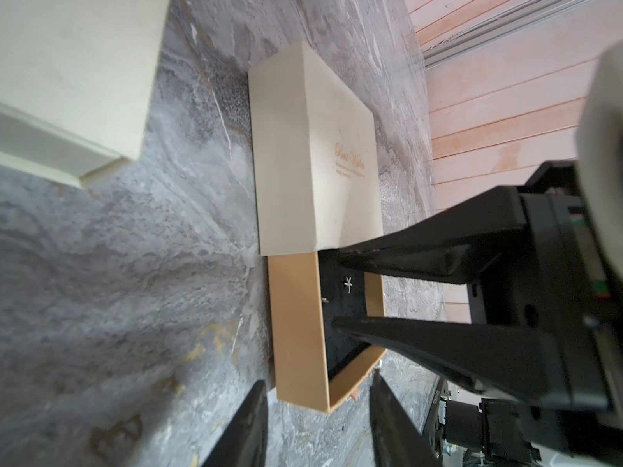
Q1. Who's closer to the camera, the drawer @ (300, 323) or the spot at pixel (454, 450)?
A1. the drawer @ (300, 323)

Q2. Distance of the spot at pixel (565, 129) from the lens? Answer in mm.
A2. 584 mm

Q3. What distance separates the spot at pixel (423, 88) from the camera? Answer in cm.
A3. 63.0 cm

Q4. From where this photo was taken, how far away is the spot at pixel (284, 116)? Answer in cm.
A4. 12.7 cm

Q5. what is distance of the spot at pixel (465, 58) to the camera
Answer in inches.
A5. 27.1 in

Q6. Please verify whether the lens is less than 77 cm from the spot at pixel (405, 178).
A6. yes

